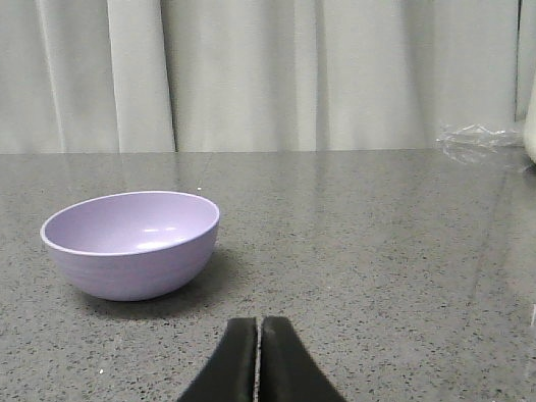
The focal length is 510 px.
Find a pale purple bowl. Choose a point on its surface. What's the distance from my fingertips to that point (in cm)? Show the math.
Where the fingertips would meet: at (260, 357), depth ≈ 12.0 cm
Pale purple bowl: at (110, 265), depth ≈ 33.5 cm
Ahead = object depth - fingertip depth = 33.5 - 12.0 = 21.5 cm
Right of the fingertips ≈ -9.8 cm
Down from the fingertips ≈ -0.7 cm
Straight-line distance = √(ahead² + right² + down²) = √(21.5² + (-9.8)² + (-0.7)²) = 23.6 cm
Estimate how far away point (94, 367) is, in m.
0.316
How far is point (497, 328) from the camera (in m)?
0.348
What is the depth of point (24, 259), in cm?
46.6
